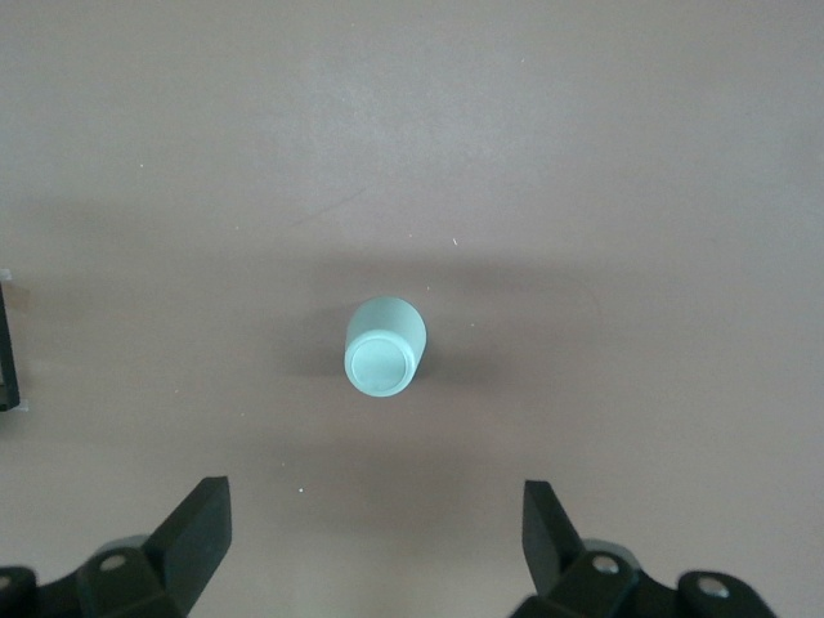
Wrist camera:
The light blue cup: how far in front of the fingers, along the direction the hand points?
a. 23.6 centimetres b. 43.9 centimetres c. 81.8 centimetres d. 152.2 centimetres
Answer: a.
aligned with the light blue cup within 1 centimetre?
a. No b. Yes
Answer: a.
